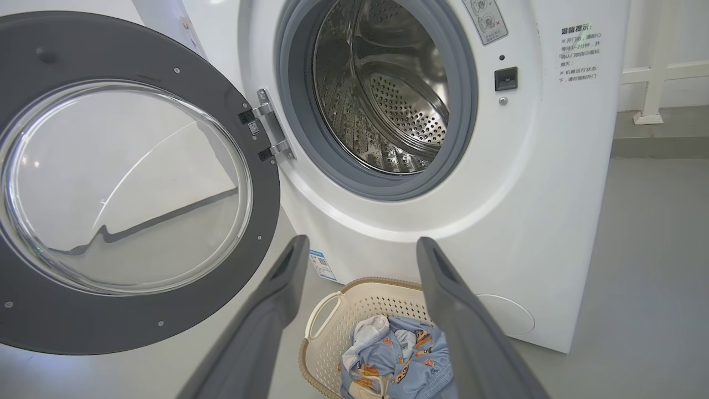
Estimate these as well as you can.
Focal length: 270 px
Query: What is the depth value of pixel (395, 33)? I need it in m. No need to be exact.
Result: 0.59
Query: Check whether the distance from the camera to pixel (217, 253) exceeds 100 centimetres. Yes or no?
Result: No.
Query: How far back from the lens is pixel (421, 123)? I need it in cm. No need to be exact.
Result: 68
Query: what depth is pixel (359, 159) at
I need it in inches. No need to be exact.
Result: 21
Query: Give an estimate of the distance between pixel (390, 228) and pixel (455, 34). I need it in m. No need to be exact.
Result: 0.32
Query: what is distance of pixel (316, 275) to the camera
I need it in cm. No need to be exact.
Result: 78
